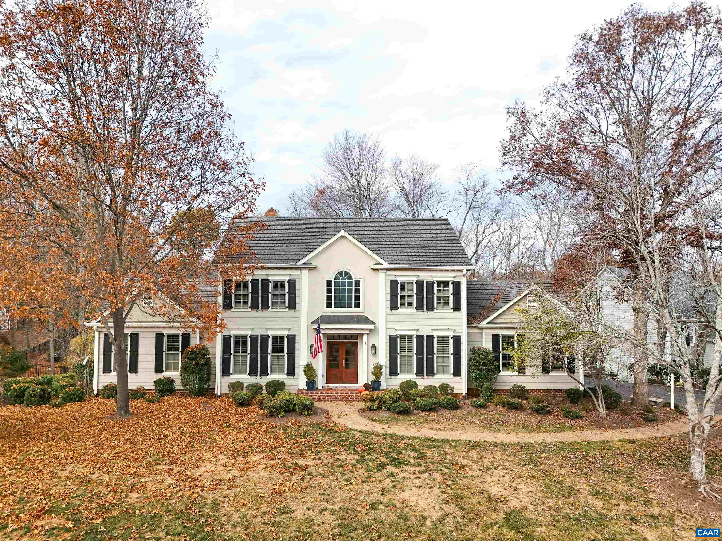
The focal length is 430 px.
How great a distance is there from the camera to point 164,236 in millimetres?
13625

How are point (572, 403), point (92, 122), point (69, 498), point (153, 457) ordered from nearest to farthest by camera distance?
point (69, 498), point (153, 457), point (92, 122), point (572, 403)

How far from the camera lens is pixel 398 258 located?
63.9 ft

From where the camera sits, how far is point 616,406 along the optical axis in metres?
16.4

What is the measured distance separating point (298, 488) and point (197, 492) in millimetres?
1960

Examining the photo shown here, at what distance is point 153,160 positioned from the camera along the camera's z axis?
13.9 metres

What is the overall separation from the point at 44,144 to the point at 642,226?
54.2 feet

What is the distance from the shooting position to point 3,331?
80.5 feet

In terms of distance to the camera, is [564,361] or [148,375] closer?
[564,361]

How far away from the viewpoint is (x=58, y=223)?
12.6 m

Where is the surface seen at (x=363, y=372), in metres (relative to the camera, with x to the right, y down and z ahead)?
(0.10, 4.50, 18.72)

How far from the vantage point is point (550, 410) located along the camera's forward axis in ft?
52.0

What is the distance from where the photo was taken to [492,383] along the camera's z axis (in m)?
18.6

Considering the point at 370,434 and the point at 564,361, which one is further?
the point at 564,361

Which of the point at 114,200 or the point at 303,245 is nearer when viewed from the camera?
the point at 114,200

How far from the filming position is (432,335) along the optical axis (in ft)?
62.0

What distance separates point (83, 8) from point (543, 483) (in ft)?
57.1

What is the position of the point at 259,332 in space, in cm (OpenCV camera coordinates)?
(-445, 273, 1867)

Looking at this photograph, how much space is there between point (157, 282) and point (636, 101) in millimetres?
18183

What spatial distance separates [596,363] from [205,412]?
1380cm

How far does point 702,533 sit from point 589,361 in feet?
28.1

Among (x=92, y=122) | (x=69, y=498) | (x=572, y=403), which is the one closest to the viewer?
(x=69, y=498)

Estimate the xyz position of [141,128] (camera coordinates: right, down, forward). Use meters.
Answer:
(-7.18, -4.65, 13.94)
